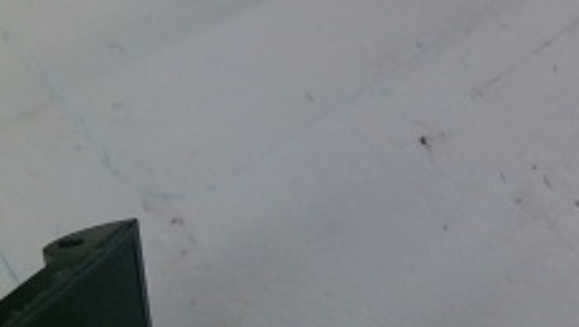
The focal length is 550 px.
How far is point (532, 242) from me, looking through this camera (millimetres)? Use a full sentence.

In camera coordinates, point (532, 242) has a depth of 223 mm.

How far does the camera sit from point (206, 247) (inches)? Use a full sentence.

The depth of point (206, 247) is 8.9 in.

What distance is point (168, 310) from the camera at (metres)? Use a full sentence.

The depth of point (168, 310) is 0.212 m.

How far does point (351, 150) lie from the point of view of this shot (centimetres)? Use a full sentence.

Point (351, 150) sits 24.8 cm from the camera.

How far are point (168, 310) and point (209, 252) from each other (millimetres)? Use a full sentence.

The Euclidean distance from point (168, 310) to point (209, 252) measures 27 mm.

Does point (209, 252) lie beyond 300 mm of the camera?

no

